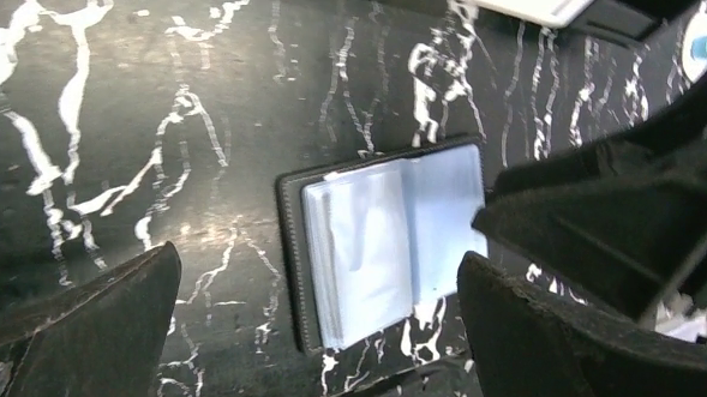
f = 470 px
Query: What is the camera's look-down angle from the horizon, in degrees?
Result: about 51 deg
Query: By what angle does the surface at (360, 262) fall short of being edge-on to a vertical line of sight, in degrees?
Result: about 87 deg
